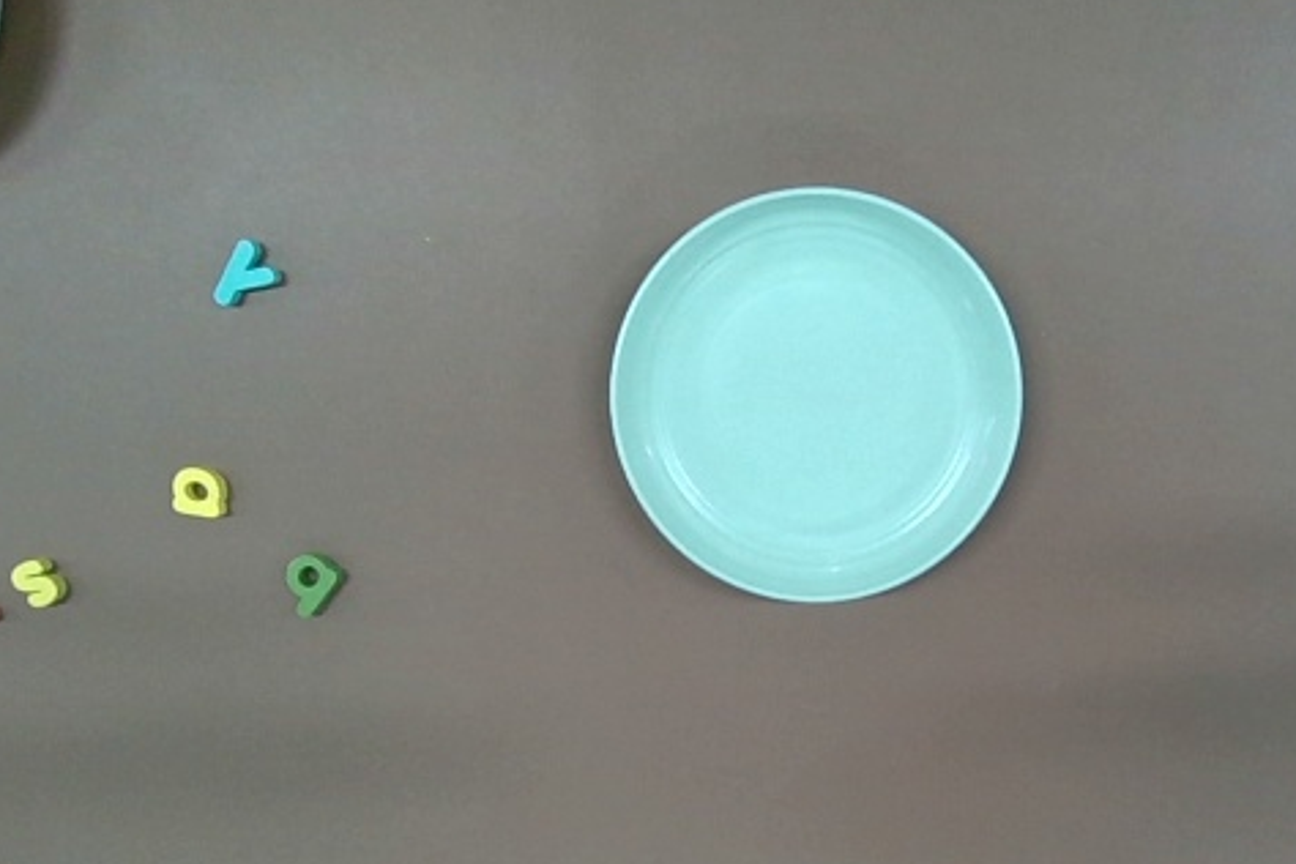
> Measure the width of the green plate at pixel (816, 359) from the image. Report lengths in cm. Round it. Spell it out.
Twenty centimetres.
